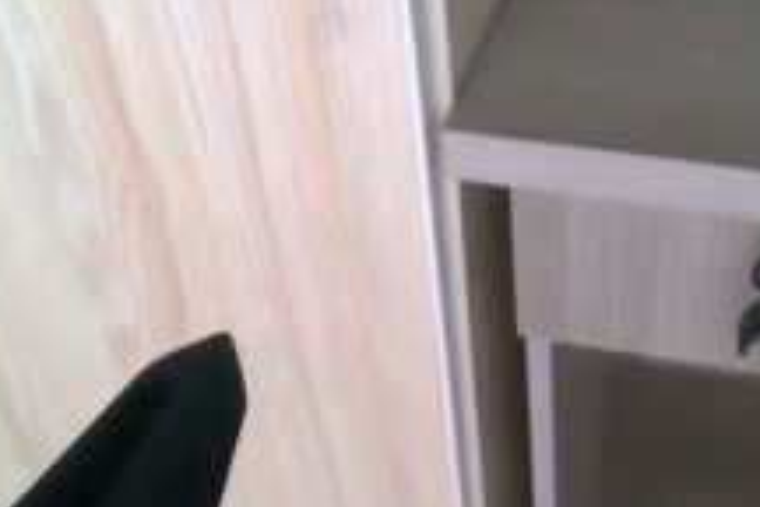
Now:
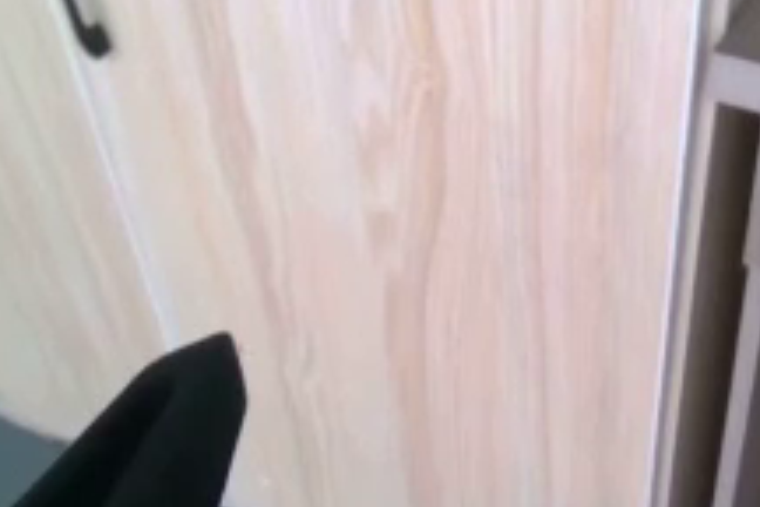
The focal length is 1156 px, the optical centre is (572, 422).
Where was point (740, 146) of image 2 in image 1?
[491, 219]
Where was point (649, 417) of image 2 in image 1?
[451, 498]
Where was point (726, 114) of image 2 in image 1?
[469, 191]
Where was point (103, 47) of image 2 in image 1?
out of view
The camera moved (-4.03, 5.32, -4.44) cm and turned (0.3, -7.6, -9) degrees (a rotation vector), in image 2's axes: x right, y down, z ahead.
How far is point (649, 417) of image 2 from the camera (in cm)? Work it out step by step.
Same point in image 1: (451, 498)
Lens distortion: small
Corrected for the turn = (451, 498) rotated by (-0.3, 7.6, 9) degrees = (593, 496)
Disparity in y = 496 - 417 = 79 px
Pixels from centre = 496 - 422 = 74 px
Depth = (focal length × move down - pixels from centre × move ahead) / disparity = (1156 × 5.32 - 74 × (-4.44)) / 79 = (6149.92 - (-328.56)) / 79 = 6478.48 / 79 = 82.0 cm
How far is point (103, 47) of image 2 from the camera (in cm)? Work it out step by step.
Same point in image 1: out of view, so can't triangulate
Estimated depth ≈ 75.0 cm
